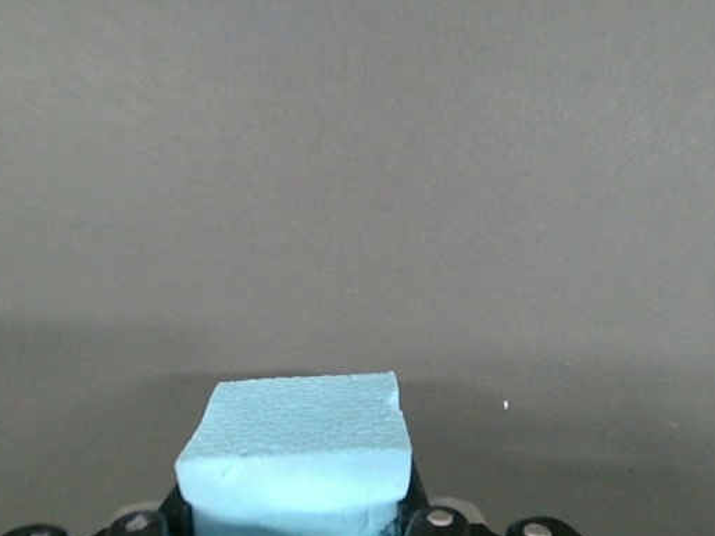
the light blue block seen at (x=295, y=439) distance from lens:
13.5 cm
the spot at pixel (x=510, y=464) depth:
23.1 cm
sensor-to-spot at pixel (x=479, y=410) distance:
22.9 cm
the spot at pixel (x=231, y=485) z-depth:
12.6 cm
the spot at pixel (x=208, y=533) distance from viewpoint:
12.6 cm
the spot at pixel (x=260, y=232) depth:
22.1 cm
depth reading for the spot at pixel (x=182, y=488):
12.6 cm
